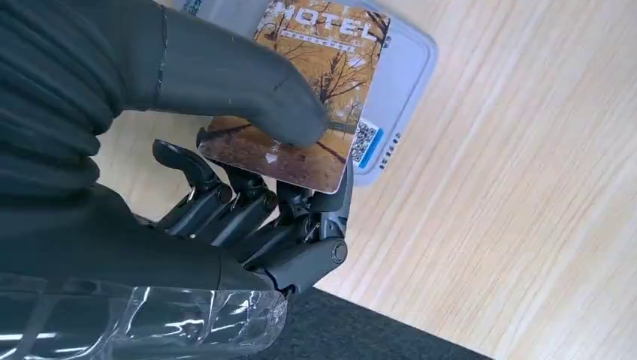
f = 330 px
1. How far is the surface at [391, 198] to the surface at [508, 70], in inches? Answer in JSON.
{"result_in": 4.0}
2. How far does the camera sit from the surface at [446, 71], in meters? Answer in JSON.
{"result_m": 0.183}
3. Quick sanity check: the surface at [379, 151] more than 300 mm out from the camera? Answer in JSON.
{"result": false}
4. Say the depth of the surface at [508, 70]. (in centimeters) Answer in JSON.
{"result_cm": 18.8}
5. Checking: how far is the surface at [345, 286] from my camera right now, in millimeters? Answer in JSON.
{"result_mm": 200}
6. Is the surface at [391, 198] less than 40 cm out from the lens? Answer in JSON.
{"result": true}
